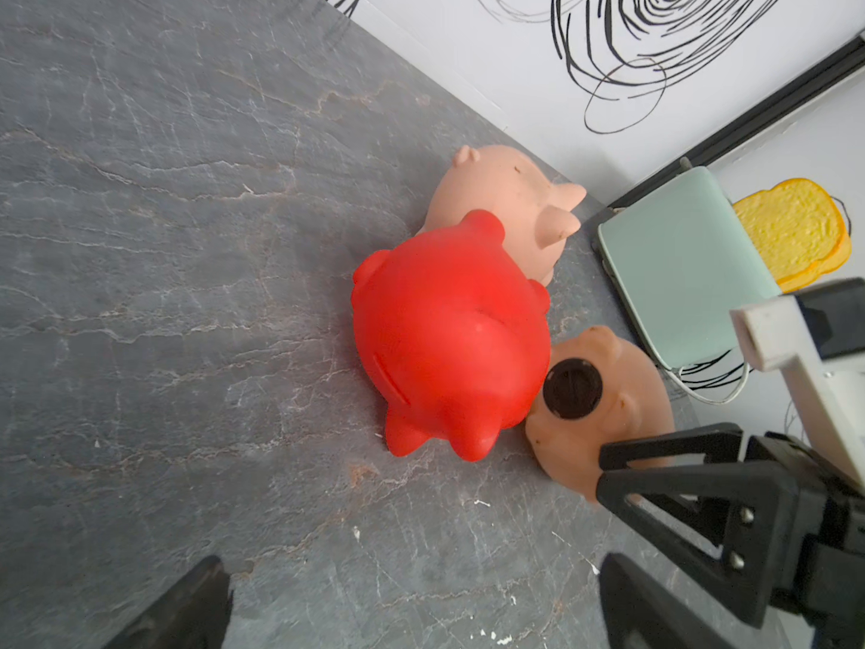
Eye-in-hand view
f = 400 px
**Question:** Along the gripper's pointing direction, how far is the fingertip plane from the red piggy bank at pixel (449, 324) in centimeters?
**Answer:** The forward distance from the fingertips along the tool axis to the red piggy bank at pixel (449, 324) is 11.0 cm.

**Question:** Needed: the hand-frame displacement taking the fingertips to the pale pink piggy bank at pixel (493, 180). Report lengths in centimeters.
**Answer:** For the tool tip to get to the pale pink piggy bank at pixel (493, 180), move it 5.8 cm right, 4.9 cm up and 23.9 cm forward.

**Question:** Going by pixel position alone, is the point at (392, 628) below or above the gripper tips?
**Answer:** The point at (392, 628) appears below the gripper tips in the image.

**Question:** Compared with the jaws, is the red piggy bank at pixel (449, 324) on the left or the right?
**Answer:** Measured against the claw, the red piggy bank at pixel (449, 324) lies right.

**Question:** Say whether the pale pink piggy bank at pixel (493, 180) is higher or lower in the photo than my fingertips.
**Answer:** The pale pink piggy bank at pixel (493, 180) is higher in the photo.

